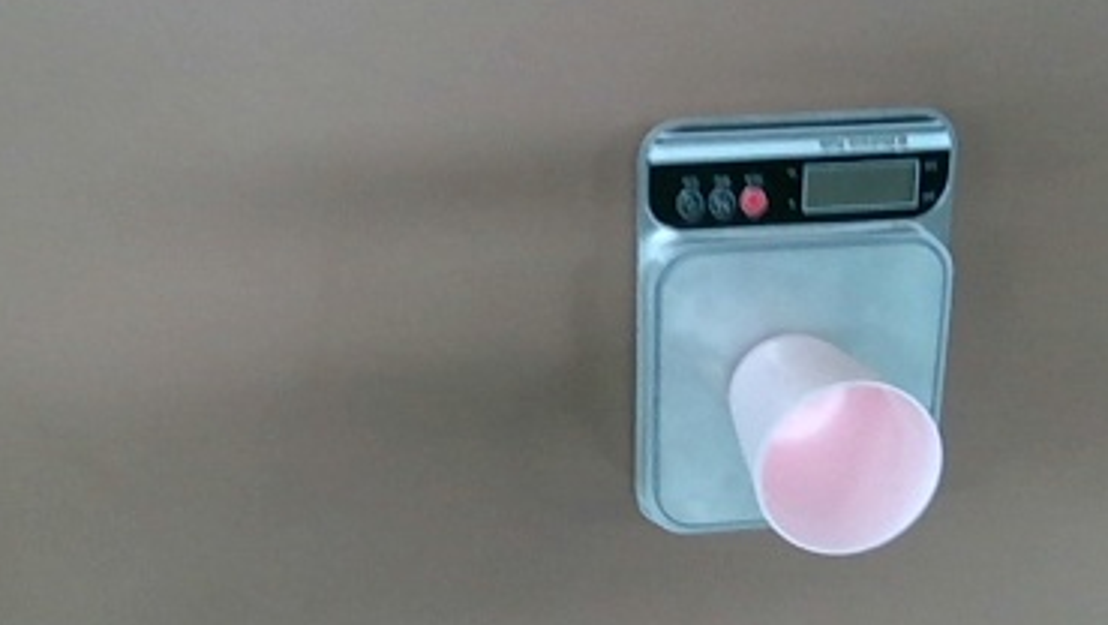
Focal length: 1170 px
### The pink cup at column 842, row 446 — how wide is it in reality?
3.8 inches.

